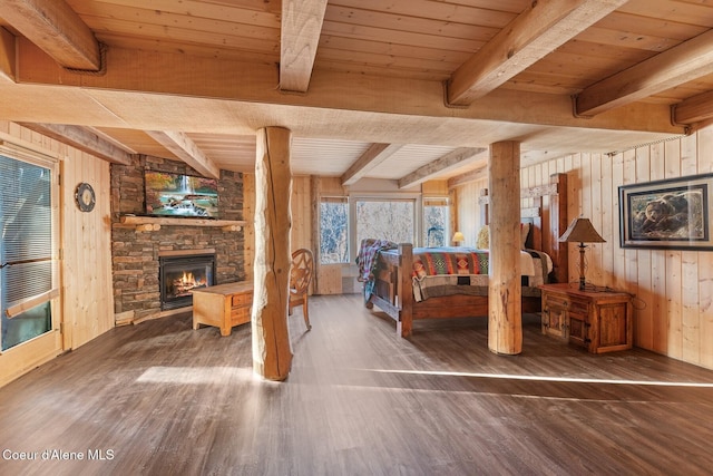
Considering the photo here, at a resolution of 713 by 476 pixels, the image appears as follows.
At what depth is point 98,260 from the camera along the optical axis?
3.96 meters

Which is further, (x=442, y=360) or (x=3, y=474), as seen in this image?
(x=442, y=360)

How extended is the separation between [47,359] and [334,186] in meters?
4.88

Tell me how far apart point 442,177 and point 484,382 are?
5.10 meters

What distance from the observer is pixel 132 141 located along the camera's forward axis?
379cm

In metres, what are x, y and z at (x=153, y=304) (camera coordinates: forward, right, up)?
(4.57, -2.92, -0.96)

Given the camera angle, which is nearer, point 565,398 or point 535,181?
point 565,398

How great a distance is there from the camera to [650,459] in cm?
170

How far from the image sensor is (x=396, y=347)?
3424mm

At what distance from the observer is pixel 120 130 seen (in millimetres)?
3412

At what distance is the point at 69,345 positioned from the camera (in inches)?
131

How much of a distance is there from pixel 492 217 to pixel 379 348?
1784 mm

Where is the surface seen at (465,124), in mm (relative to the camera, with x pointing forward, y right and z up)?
(2568, 877, 918)

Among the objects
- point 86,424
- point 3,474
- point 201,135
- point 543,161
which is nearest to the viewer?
point 3,474

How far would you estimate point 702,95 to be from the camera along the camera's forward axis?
264cm

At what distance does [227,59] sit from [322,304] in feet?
13.7

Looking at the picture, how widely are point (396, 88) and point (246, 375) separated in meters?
2.62

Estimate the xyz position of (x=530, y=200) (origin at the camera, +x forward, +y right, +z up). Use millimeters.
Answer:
(4770, 2614, 568)

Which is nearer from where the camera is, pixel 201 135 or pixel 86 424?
pixel 86 424

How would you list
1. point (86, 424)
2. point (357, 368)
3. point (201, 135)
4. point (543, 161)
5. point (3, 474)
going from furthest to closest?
point (543, 161)
point (201, 135)
point (357, 368)
point (86, 424)
point (3, 474)

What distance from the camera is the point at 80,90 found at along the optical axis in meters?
1.92

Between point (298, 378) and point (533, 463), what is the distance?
1735 millimetres

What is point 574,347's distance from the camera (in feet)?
11.2
